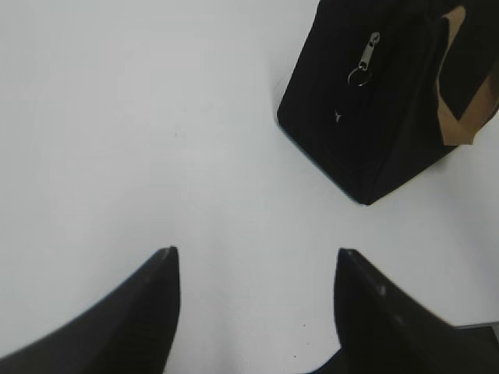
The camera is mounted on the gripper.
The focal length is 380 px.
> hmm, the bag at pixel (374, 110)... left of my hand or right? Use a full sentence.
The bag at pixel (374, 110) is positioned to the gripper's right.
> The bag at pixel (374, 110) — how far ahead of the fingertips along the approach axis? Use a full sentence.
For the fingertips to be even with the bag at pixel (374, 110), the arm must advance 23.8 cm.
